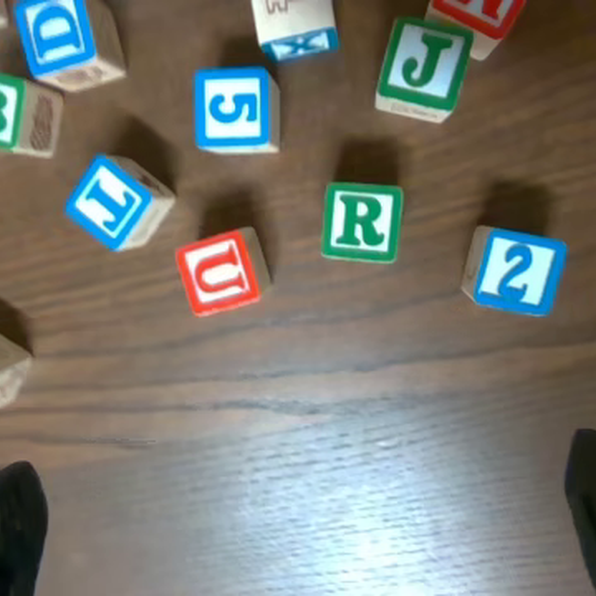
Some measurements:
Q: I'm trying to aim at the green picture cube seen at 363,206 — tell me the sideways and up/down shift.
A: right: 2.9 centimeters / up: 1.5 centimeters
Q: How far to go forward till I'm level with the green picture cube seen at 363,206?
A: about 13.5 centimeters
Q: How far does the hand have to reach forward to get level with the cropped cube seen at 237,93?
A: about 15.3 centimeters
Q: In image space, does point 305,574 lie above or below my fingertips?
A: below
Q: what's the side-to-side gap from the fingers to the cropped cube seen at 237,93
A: left: 2.0 centimeters
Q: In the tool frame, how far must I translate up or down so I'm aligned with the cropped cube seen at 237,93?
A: up: 5.6 centimeters
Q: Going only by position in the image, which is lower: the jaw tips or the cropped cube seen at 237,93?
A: the jaw tips
